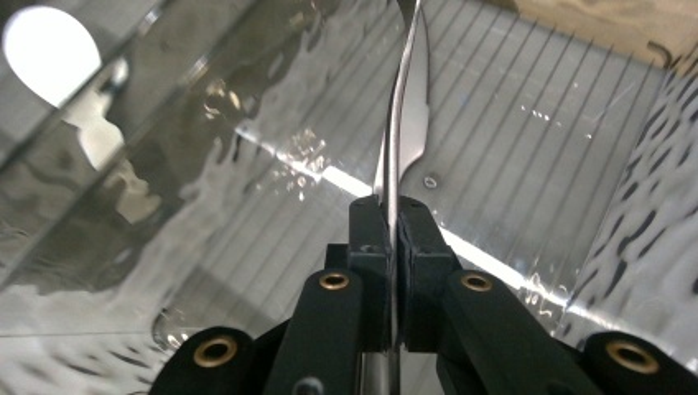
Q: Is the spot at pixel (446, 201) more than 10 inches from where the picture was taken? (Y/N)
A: N
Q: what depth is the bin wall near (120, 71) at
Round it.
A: around 8 inches
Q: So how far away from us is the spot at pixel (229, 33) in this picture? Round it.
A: around 8 inches
